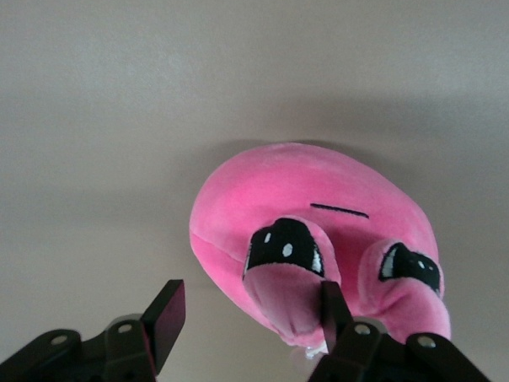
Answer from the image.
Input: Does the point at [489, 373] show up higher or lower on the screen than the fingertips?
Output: The point at [489, 373] is lower in the camera image.
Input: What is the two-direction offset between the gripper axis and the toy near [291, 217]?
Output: Go 0.021 m right and 0.042 m up.
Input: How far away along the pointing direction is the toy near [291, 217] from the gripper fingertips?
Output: The toy near [291, 217]: 0.021 m.
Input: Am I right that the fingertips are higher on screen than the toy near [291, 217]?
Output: No.
